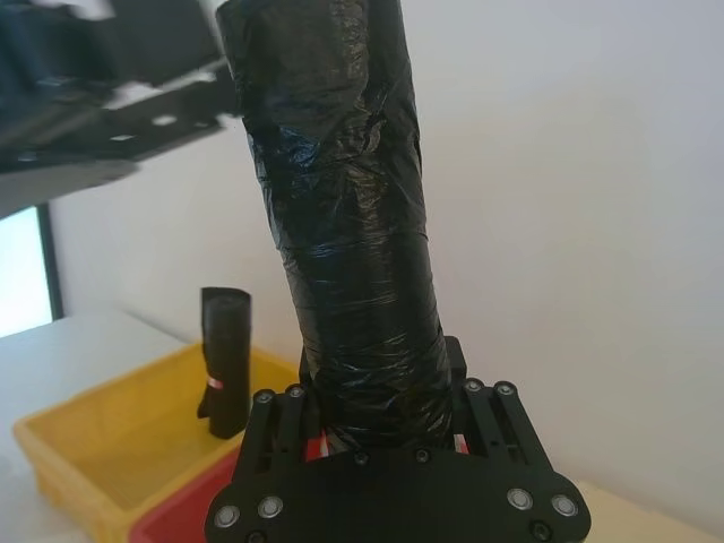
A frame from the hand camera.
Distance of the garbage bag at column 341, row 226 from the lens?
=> 12.3 centimeters
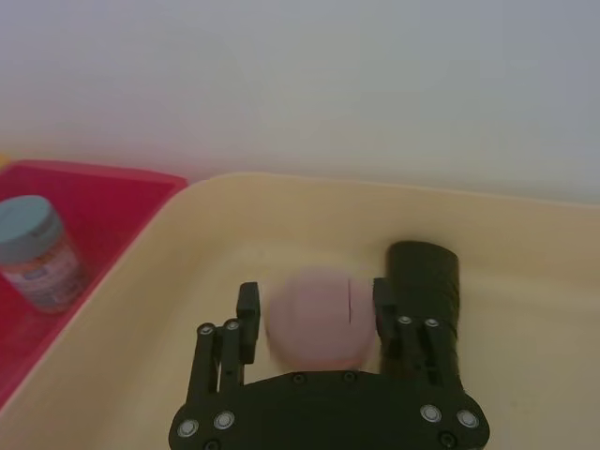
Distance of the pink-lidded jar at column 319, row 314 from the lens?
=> 15.4 centimeters
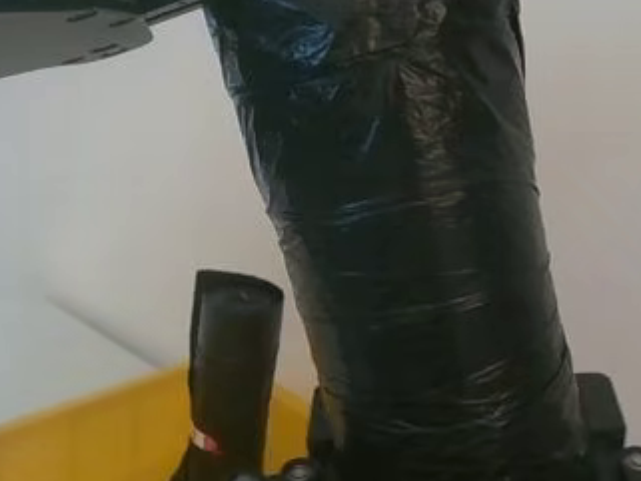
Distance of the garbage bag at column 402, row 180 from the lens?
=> 12.4 centimeters
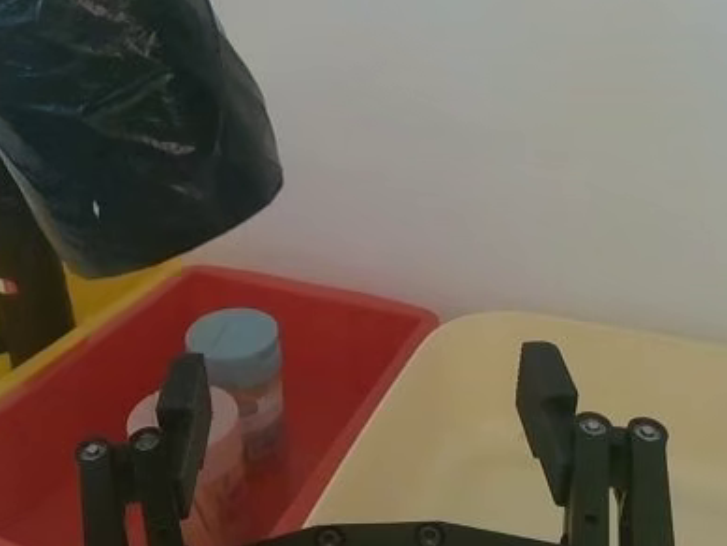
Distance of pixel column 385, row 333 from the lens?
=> 43.9 centimeters
